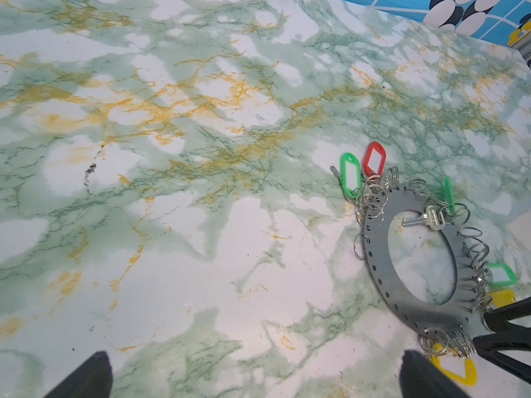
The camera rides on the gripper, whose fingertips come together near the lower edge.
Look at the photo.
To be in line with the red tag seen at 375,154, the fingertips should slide 13.3cm right.
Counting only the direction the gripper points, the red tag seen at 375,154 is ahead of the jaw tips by 24.0cm.
